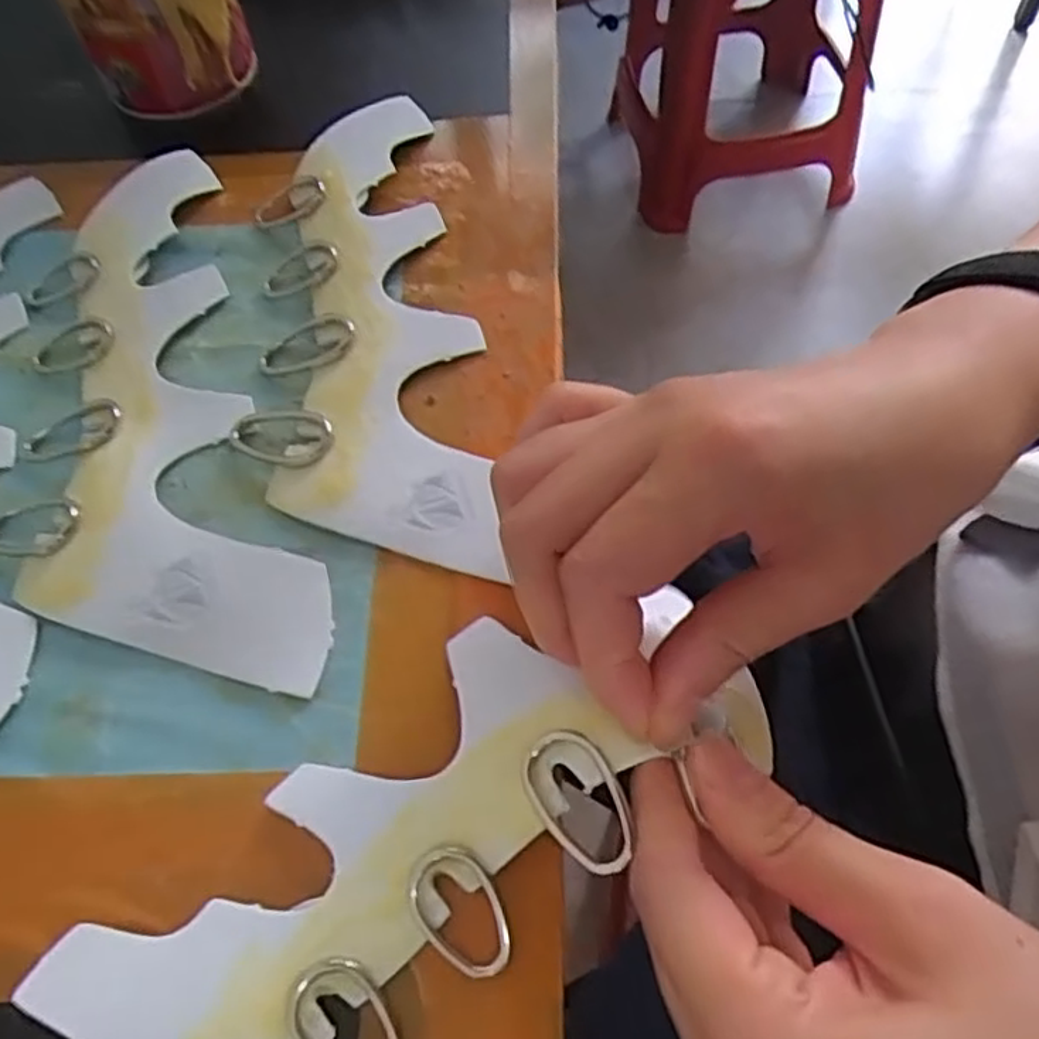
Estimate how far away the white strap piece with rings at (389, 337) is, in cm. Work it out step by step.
Endpoints: (392, 97), (441, 567)
Actual size: about 15.8 cm
Size in the image = sqrt((441 - 392)^2 + (567 - 97)^2) = 473 px
Focal length: about 870 px
Distance = focal length * actual size / size in the image = 870 * 15.8 / 473 = 29.1 cm
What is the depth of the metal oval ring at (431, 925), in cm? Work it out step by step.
Endpoints: (433, 849), (488, 978)
Actual size: about 3.2 cm
Size in the image = sqrt((488 - 433)^2 + (978 - 849)^2) = 140 px
Distance = focal length * actual size / size in the image = 870 * 3.2 / 140 = 19.9 cm
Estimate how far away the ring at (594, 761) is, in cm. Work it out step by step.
Endpoints: (543, 736), (621, 873)
Actual size: about 3.6 cm
Size in the image = sqrt((621 - 543)^2 + (873 - 736)^2) = 158 px
Distance = focal length * actual size / size in the image = 870 * 3.6 / 158 = 19.8 cm
